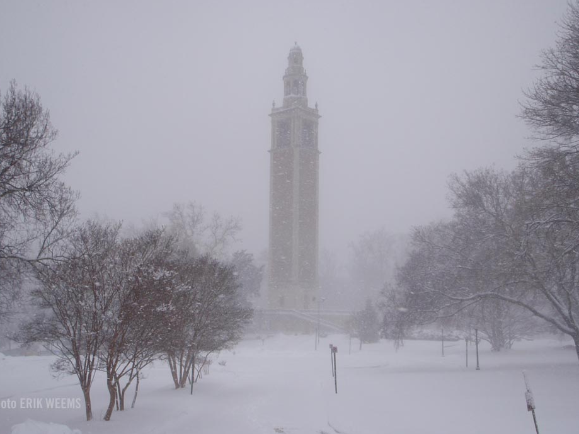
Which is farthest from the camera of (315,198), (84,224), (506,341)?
(315,198)

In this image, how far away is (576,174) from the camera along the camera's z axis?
15.5 m

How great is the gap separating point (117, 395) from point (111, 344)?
4.42m

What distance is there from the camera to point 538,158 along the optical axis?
53.9ft

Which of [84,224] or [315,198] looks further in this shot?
[315,198]

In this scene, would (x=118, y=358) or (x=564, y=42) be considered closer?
(x=118, y=358)

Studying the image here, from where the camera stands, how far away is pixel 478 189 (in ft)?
73.4

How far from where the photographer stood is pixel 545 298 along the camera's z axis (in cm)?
2550

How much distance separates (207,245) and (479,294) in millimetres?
36119

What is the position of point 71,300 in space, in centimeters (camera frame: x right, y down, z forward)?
(-549, 210, 1170)

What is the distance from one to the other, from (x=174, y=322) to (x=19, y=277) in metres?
4.36

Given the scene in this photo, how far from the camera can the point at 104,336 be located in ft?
38.9

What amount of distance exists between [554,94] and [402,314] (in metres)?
12.2

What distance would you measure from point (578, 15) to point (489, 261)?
10.9m

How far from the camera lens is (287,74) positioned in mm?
67459

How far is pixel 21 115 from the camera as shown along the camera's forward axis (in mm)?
11585

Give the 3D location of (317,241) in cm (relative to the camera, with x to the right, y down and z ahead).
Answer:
(383, 340, 6423)

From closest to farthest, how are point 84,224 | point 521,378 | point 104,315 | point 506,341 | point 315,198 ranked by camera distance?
point 104,315
point 84,224
point 521,378
point 506,341
point 315,198

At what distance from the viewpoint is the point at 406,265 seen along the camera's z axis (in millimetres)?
25766

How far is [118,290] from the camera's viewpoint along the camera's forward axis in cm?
1193

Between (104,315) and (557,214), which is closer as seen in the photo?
(104,315)

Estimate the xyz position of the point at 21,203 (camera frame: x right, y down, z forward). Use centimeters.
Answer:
(-703, -35, 1220)

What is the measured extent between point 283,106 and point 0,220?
56218 mm
